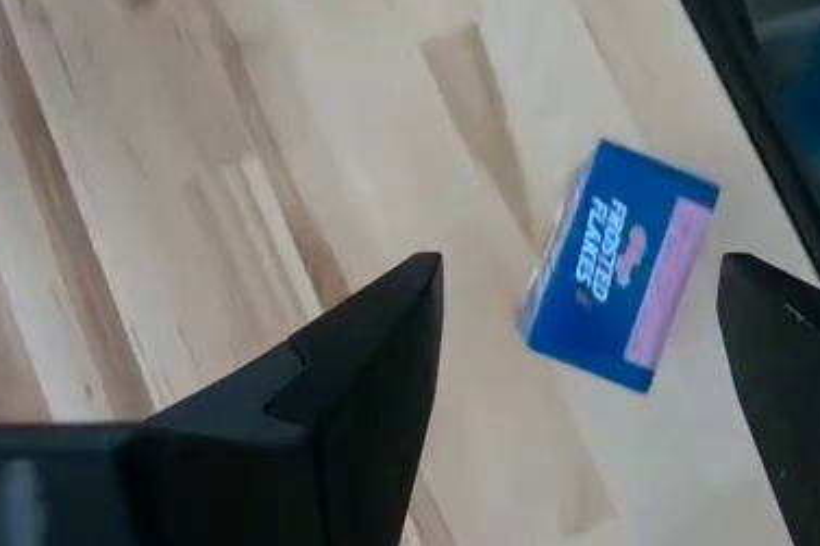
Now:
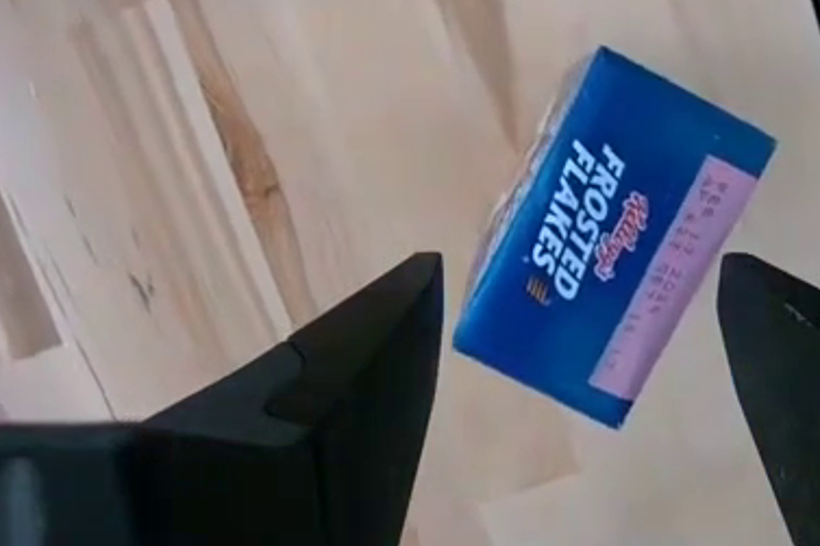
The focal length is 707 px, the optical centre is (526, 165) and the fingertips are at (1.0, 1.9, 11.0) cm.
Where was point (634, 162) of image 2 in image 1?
[632, 205]
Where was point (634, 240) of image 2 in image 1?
[639, 257]
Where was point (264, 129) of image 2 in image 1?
[337, 251]
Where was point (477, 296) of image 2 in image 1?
[542, 307]
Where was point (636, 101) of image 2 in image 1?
[629, 168]
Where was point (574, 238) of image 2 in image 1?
[601, 260]
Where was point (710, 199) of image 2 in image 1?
[684, 226]
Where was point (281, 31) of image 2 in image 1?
[347, 175]
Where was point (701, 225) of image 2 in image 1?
[681, 244]
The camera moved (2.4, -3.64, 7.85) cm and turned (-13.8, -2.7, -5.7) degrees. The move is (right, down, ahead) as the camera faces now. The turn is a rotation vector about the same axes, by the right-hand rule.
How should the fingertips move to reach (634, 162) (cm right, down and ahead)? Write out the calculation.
Same point in image 1: (632, 205)
Lens distortion: small
Without the rotation = (632, 205) rotated by (13.8, 2.7, 5.7) degrees = (672, 45)
Parallax in y = 45 - 162 = -117 px
Pixels from centre = 45 - 165 = -120 px
Depth = (focal length * move down - pixels from centre * move ahead) / parallax = (707 * (-3.64) - (-120) * 7.85) / (-117) = (-2573.48 - (-942)) / (-117) = -1631.48 / (-117) = 13.9 cm
Right of the camera = (x - centre x) * depth / focal length = (634 - 526) * 13.9 / 707 = 2.1 cm
Down from the camera = (y - centre y) * depth / focal length = (162 - 165) * 13.9 / 707 = -0.1 cm
From the fingertips = (right, down, depth) - fingertips = (2.1, -0.1, 13.9) - (1.0, 1.9, 11.0) = (1.1, -2.0, 2.9) cm
Between the fingers? no
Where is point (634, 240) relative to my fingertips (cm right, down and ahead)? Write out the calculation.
Same point in image 1: (639, 257)
Lens distortion: small
Without the rotation = (639, 257) rotated by (13.8, 2.7, 5.7) degrees = (672, 99)
Parallax in y = 99 - 240 = -141 px
Pixels from centre = 99 - 165 = -66 px
Depth = (focal length * move down - pixels from centre * move ahead) / parallax = (707 * (-3.64) - (-66) * 7.85) / (-141) = (-2573.48 - (-518.1)) / (-141) = -2055.38 / (-141) = 14.6 cm
Right of the camera = (x - centre x) * depth / focal length = (634 - 526) * 14.6 / 707 = 2.2 cm
Down from the camera = (y - centre y) * depth / focal length = (240 - 165) * 14.6 / 707 = 1.5 cm
From the fingertips = (right, down, depth) - fingertips = (2.2, 1.5, 14.6) - (1.0, 1.9, 11.0) = (1.2, -0.4, 3.6) cm
Between the fingers? no
